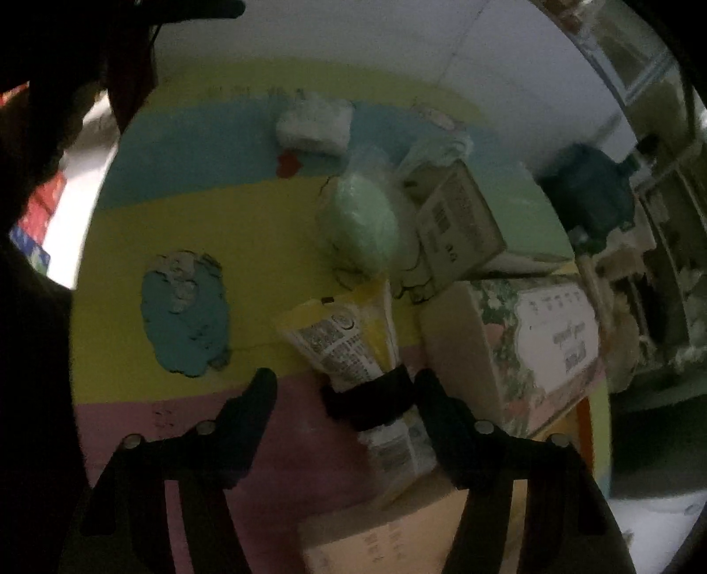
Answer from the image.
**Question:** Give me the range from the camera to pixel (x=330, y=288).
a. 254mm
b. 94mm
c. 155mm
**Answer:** c

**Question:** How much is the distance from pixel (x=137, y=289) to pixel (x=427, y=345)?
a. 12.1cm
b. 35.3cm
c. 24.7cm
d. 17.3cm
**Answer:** d

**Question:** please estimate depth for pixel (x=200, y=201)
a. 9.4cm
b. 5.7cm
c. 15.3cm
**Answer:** c

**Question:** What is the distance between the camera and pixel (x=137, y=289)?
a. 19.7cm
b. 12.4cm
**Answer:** b

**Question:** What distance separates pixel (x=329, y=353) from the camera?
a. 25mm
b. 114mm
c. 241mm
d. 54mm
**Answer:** b

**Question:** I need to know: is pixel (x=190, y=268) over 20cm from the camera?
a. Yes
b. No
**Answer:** b

